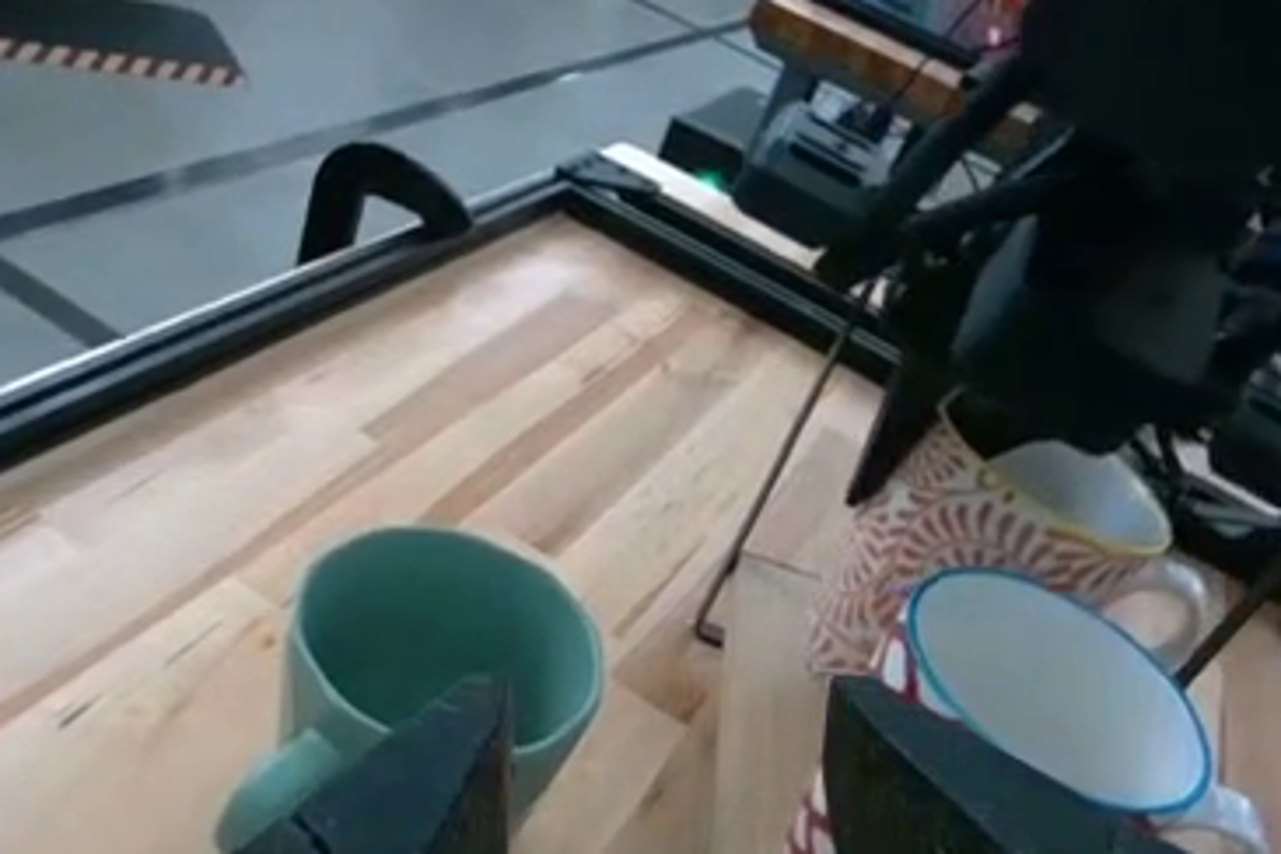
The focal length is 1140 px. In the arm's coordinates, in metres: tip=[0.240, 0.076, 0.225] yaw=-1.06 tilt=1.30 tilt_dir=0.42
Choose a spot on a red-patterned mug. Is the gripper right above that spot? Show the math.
Red-patterned mug: pixel (1044, 509)
Where the gripper would land: below the picture
Offset right in the picture ~ 0.150 m
Offset up in the picture ~ 0.191 m
Picture right, in the arm's axes = (cos(yaw), sin(yaw)) = (cos(-1.06), sin(-1.06)) = (0.489, -0.872)
Picture up, in the arm's axes = (-sin(yaw), cos(yaw)) = (0.872, 0.489)
Move = offset right * picture right + offset up * picture up = 0.150 * (0.489, -0.872) + 0.191 * (0.872, 0.489) = (0.240, -0.037) m
Goal = tip + move = (0.240, 0.076) + (0.240, -0.037) = (0.480, 0.039) m
Distance to move = sqrt(0.240**2 + (-0.037)**2) = 0.243 m
Lined up (within 0.02 m)? 0.243 >= 0.02, so no
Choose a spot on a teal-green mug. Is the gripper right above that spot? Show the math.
Teal-green mug: pixel (428, 610)
Where the gripper would land: below the picture
Offset right in the picture ~ -0.011 m
Offset up in the picture ~ 0.197 m
Picture right, in the arm's axes = (cos(yaw), sin(yaw)) = (cos(-1.06), sin(-1.06)) = (0.489, -0.872)
Picture up, in the arm's axes = (-sin(yaw), cos(yaw)) = (0.872, 0.489)
Move = offset right * picture right + offset up * picture up = -0.011 * (0.489, -0.872) + 0.197 * (0.872, 0.489) = (0.166, 0.106) m
Goal = tip + move = (0.240, 0.076) + (0.166, 0.106) = (0.406, 0.182) m
Distance to move = sqrt(0.166**2 + 0.106**2) = 0.197 m
Lined up (within 0.02 m)? 0.197 >= 0.02, so no
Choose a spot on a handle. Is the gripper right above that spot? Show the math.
Handle: pixel (1223, 813)
Where the gripper would land: below the picture
Offset right in the picture ~ 0.192 m
Offset up in the picture ~ 0.113 m
Picture right, in the arm's axes = (cos(yaw), sin(yaw)) = (cos(-1.06), sin(-1.06)) = (0.489, -0.872)
Picture up, in the arm's axes = (-sin(yaw), cos(yaw)) = (0.872, 0.489)
Move = offset right * picture right + offset up * picture up = 0.192 * (0.489, -0.872) + 0.113 * (0.872, 0.489) = (0.192, -0.112) m
Goal = tip + move = (0.240, 0.076) + (0.192, -0.112) = (0.432, -0.036) m
Distance to move = sqrt(0.192**2 + (-0.112)**2) = 0.222 m
Lined up (within 0.02 m)? 0.222 >= 0.02, so no
